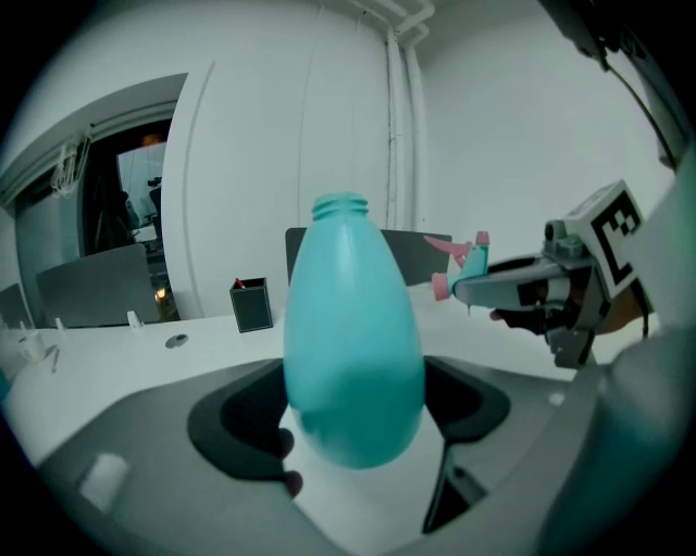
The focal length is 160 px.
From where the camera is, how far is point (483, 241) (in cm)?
14.3

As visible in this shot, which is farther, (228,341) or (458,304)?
(458,304)

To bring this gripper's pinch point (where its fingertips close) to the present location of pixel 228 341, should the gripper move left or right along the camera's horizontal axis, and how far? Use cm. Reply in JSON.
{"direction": "left", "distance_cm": 29.7}

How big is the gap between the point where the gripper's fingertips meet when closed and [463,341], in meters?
0.38

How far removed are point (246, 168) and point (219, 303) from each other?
55.7 cm

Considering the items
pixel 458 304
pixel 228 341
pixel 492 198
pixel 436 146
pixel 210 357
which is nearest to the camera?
pixel 210 357

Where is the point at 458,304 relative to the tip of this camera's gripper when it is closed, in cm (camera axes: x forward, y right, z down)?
(43.2, 39.2, 4.9)

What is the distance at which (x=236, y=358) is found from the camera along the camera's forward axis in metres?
0.28

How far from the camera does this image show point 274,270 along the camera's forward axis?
672 millimetres

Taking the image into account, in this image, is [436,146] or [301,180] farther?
[436,146]

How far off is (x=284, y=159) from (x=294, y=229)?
38.9 centimetres

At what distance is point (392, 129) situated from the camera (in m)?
0.73

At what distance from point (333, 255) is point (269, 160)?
739 millimetres

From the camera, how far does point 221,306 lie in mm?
587

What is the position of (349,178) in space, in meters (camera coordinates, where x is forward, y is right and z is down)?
(0.730, -0.004, -0.482)

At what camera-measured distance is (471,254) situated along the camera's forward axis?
15.0 centimetres

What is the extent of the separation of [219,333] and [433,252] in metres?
0.86

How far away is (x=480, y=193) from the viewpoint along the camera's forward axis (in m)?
0.64

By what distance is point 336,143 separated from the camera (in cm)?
64.6

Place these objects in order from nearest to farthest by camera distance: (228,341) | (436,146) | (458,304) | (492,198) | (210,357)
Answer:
(210,357) → (228,341) → (458,304) → (492,198) → (436,146)

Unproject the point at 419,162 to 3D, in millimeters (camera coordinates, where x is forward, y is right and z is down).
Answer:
(826, 413, -693)

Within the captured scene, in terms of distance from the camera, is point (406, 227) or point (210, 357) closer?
point (210, 357)

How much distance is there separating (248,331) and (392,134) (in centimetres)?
112.8

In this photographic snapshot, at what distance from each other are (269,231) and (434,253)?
29.18 inches

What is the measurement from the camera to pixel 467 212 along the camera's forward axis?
714mm

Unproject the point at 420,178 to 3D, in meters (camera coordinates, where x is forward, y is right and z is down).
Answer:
(0.842, 0.412, -0.585)

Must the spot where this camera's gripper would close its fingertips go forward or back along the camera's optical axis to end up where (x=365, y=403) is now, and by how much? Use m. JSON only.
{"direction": "back", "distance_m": 0.064}
